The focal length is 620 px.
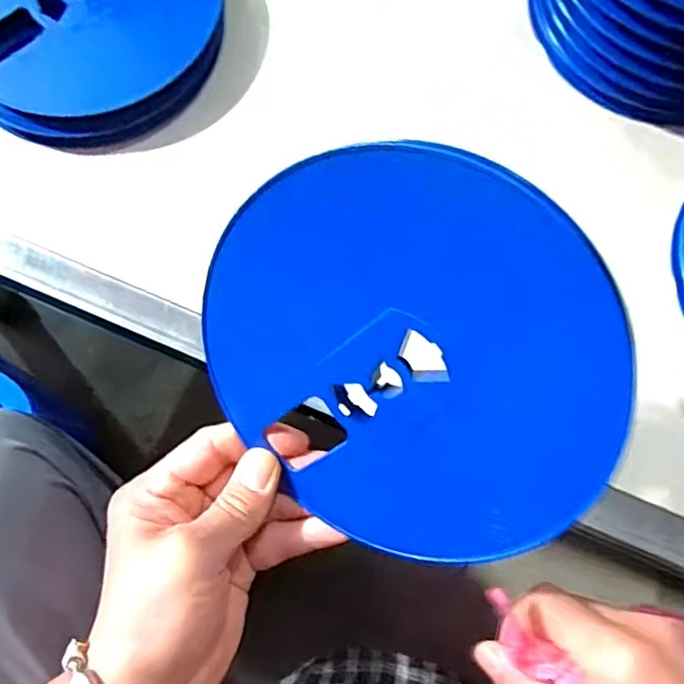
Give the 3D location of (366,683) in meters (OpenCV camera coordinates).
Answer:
(0.016, 0.238, 0.410)

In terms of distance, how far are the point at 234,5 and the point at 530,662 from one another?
425 mm

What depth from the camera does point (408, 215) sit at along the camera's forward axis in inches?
8.59

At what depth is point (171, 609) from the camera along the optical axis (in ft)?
0.80

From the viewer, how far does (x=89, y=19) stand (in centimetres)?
39.3

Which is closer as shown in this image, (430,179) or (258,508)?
(430,179)

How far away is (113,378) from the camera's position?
89.0cm

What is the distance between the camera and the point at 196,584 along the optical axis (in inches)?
9.88

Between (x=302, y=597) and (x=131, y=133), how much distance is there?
581mm

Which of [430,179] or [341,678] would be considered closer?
[430,179]

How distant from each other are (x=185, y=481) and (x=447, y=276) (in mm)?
156

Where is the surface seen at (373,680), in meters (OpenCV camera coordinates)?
(0.021, 0.236, 0.410)

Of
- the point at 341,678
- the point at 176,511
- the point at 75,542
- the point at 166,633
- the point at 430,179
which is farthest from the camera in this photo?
the point at 341,678

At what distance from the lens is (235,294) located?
26.4 cm

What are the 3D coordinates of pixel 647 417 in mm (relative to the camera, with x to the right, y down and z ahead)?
(169, 43, 345)

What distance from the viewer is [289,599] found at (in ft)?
2.43

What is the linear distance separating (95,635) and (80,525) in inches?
2.94

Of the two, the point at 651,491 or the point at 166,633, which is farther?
the point at 651,491

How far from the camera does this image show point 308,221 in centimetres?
23.3

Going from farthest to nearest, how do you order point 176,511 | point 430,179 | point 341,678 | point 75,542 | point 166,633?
point 341,678 → point 75,542 → point 176,511 → point 166,633 → point 430,179

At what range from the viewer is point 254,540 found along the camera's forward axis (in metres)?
0.30

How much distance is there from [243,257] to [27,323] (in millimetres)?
741

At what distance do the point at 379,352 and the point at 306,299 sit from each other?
0.04 meters
